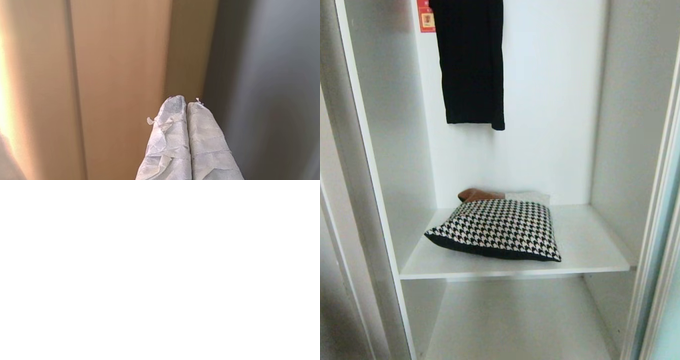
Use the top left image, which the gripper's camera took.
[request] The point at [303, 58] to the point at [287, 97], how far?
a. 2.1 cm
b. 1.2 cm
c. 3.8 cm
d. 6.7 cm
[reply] d
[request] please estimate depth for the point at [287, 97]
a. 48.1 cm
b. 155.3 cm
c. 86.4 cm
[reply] a
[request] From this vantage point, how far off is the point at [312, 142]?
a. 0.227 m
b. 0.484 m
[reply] b
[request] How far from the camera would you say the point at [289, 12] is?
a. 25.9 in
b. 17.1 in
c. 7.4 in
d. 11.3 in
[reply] b
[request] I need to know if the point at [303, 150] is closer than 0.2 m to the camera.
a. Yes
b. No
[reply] b
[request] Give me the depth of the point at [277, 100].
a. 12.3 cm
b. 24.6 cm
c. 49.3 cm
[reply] c
